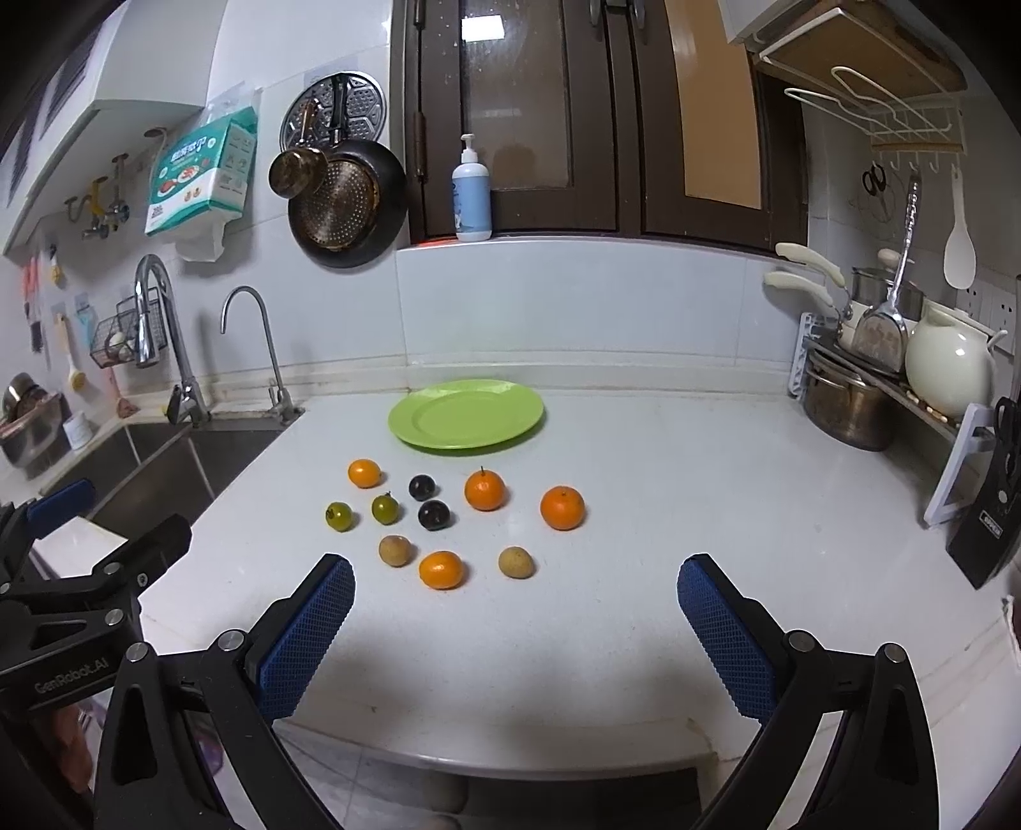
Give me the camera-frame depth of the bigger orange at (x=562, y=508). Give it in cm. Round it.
Estimated at 35 cm.
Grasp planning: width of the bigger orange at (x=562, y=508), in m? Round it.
Roughly 0.04 m.
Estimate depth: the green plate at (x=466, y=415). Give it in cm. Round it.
Estimated at 57 cm.
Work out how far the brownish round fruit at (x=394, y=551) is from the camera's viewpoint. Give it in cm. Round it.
Maybe 31 cm.
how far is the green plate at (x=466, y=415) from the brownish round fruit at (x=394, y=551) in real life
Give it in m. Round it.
It's about 0.29 m.
